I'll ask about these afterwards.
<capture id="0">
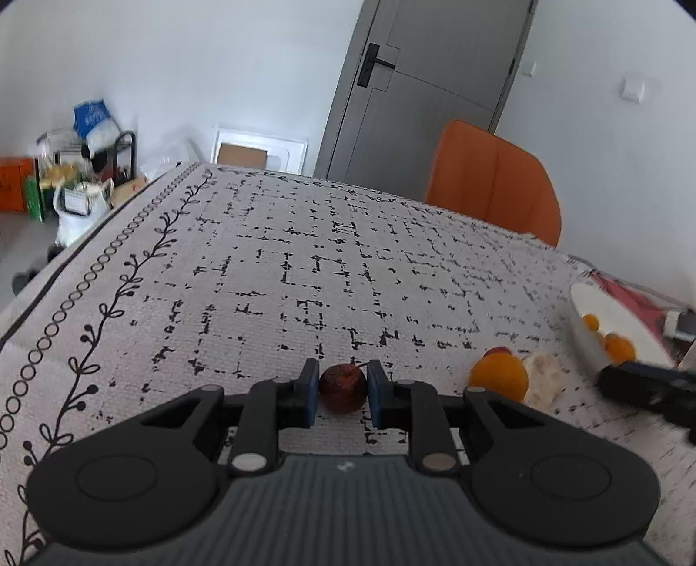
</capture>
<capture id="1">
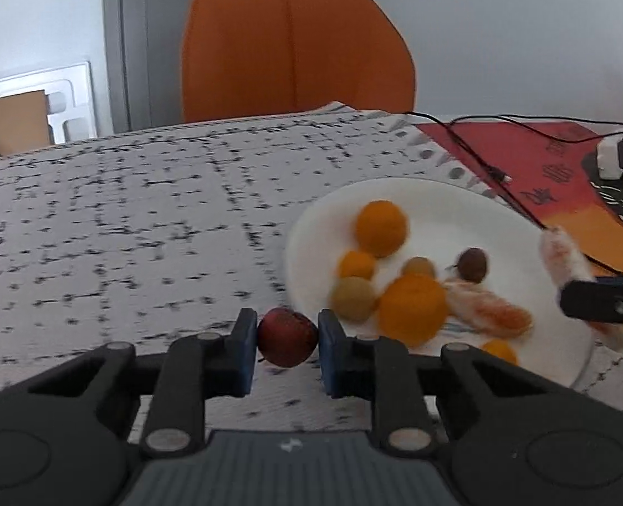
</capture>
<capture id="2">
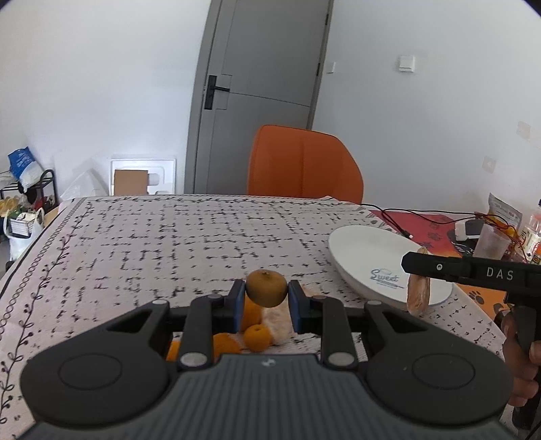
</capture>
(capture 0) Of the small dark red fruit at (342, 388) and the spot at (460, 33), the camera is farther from the spot at (460, 33).
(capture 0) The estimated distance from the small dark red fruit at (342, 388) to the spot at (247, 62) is 163.3 cm.
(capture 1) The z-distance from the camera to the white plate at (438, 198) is 31.2 cm.
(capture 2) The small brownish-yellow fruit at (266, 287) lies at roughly 13.6 cm from the camera.
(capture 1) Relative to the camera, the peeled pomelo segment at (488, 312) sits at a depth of 23.8 cm.
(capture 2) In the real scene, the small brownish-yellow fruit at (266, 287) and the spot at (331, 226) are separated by 37.0 cm, point to point.
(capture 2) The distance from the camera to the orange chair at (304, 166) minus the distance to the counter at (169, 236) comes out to 53.1 cm.
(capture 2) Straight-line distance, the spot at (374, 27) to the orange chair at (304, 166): 107.9 cm.
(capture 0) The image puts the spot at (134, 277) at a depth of 18.5 cm.
